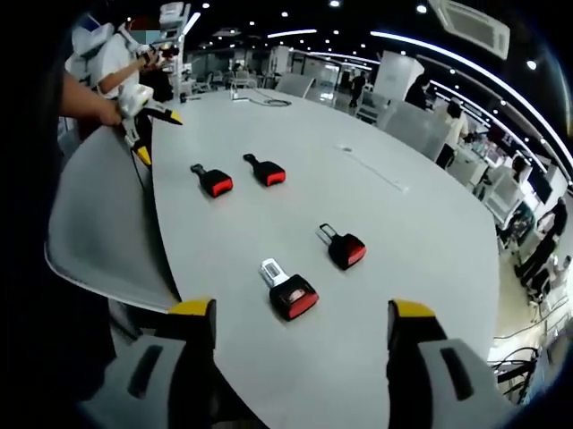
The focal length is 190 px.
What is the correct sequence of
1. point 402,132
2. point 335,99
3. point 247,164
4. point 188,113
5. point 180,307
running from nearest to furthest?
1. point 180,307
2. point 247,164
3. point 188,113
4. point 402,132
5. point 335,99

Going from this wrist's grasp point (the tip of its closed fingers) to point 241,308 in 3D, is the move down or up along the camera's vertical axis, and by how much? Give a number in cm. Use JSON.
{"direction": "down", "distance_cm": 5.2}

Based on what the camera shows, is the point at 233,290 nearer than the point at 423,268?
Yes

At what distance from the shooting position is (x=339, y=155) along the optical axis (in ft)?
1.868

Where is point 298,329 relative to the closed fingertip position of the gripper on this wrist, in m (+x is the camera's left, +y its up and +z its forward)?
(-0.003, -0.075, 0.080)

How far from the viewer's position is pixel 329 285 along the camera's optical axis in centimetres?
25.6

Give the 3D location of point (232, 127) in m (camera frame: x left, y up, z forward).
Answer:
(0.231, 0.351, 0.639)

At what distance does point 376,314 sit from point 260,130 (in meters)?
0.666

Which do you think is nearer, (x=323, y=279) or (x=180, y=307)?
(x=180, y=307)

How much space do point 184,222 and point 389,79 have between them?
538.0 centimetres

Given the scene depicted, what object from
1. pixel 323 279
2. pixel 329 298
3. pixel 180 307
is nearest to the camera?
pixel 180 307

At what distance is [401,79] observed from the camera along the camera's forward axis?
10.219ft

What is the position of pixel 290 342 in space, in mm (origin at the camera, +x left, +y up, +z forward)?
(3, -149, 193)

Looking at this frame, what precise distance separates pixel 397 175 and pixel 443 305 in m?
0.444

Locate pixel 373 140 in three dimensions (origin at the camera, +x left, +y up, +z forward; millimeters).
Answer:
(-380, 367, 777)

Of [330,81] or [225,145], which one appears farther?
[330,81]

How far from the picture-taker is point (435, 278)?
0.927 ft

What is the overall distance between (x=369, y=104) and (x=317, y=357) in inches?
142.65

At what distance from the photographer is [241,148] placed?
20.08 inches

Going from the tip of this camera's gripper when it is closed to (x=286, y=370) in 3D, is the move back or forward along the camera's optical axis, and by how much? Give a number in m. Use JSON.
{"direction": "forward", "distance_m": 0.041}

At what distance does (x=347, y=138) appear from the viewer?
0.722 m

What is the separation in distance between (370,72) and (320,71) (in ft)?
5.614

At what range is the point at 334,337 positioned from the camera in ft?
0.665

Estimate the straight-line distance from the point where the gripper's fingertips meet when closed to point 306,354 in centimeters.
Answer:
11.6

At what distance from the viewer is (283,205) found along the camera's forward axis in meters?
0.362

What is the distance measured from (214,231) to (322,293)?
195mm

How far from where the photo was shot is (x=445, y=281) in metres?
0.277
